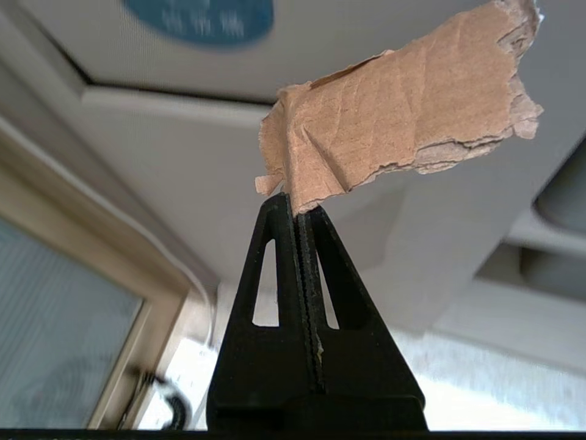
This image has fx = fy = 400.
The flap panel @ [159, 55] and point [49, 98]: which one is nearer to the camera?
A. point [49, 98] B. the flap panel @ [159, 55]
B.
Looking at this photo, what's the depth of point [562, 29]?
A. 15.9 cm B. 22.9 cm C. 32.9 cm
A.
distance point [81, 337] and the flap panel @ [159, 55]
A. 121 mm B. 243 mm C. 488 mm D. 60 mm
C.
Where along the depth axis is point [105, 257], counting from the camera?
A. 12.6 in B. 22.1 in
B.
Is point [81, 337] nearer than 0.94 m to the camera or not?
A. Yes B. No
A.
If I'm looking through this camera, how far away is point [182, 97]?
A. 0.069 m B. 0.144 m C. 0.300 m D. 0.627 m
C.
